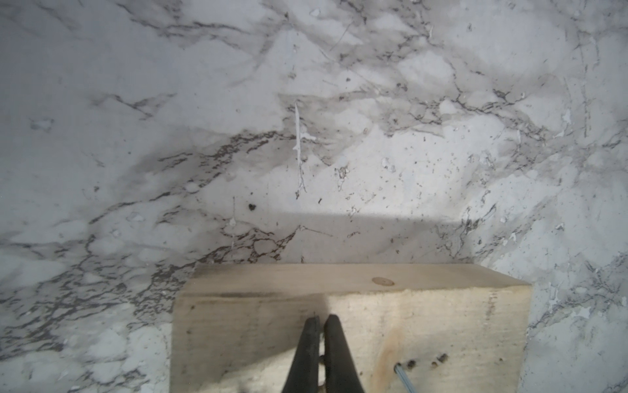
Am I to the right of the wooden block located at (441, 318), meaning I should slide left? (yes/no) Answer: no
